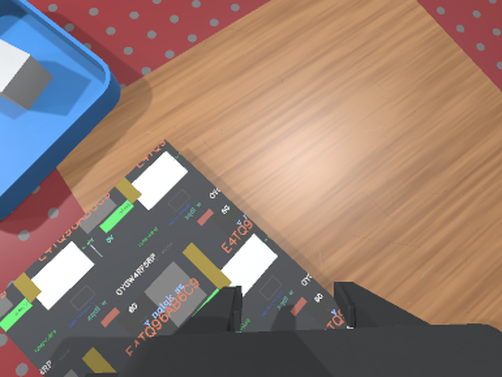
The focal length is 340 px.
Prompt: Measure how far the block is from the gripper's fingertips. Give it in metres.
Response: 0.179 metres

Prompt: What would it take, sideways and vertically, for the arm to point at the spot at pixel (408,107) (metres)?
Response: Right: 0.087 metres / up: 0.080 metres

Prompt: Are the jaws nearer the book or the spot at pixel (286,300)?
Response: The spot at pixel (286,300)

